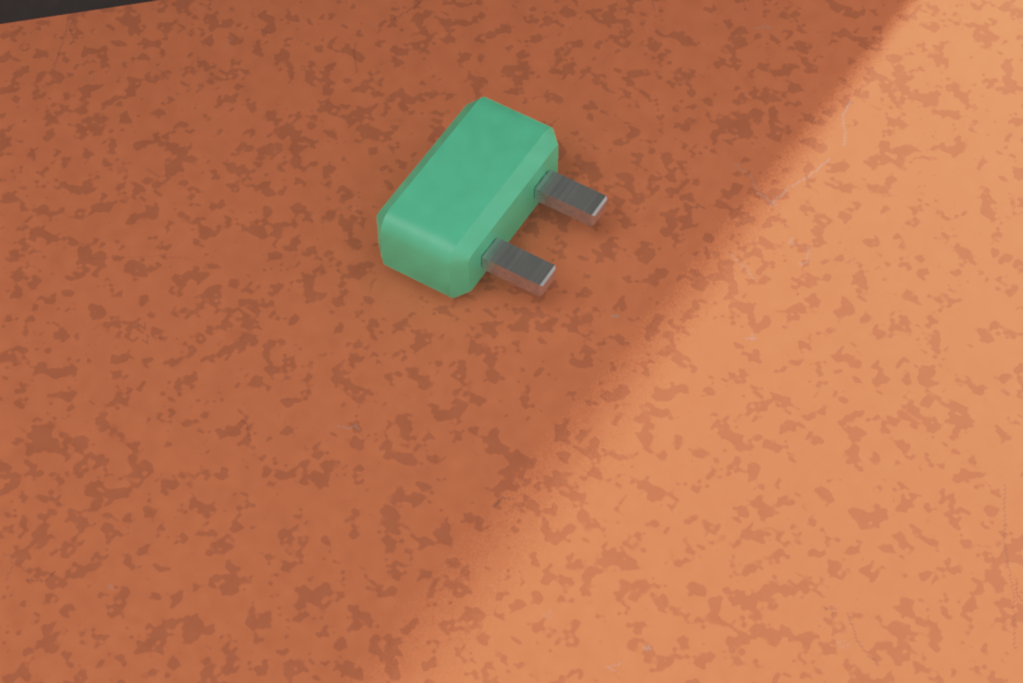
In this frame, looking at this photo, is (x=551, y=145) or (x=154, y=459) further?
(x=551, y=145)

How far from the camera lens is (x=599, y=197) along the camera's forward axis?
457 millimetres

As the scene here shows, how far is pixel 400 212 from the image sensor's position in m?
0.446

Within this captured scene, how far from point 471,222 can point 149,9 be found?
112mm

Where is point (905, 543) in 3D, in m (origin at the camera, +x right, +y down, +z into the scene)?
(0.078, 0.040, 0.420)

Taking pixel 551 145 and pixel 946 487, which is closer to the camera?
pixel 946 487

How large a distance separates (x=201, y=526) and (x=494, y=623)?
63 mm

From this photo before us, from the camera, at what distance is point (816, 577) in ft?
1.365

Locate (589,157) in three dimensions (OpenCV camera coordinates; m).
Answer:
(0.018, -0.042, 0.478)

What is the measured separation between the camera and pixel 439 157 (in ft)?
1.491

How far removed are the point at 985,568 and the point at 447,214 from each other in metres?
0.132

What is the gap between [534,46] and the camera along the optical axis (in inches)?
19.58

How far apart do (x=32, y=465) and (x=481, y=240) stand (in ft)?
0.340

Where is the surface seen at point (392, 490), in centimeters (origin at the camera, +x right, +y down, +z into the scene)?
(-2.4, 3.0, 42.7)

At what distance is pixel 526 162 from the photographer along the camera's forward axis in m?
0.455

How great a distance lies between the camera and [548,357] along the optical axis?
446mm

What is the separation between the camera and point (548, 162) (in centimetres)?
46.1

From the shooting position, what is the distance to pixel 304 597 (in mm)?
413

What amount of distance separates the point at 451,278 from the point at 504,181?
0.079 ft

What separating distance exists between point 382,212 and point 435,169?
15mm
